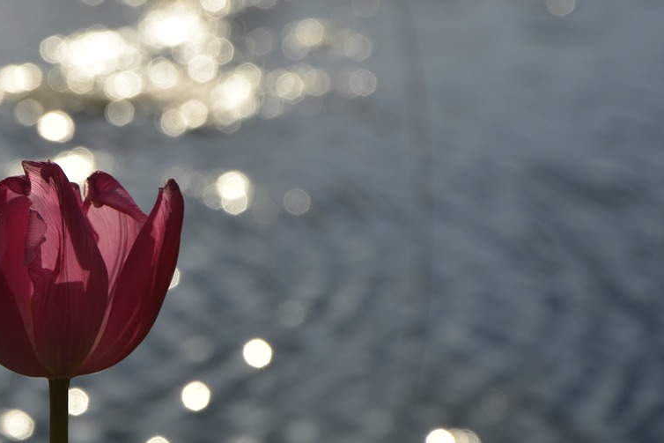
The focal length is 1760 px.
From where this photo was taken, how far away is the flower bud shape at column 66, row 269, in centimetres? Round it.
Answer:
Approximately 48 centimetres.
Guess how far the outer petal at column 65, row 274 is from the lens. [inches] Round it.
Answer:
Approximately 19 inches.
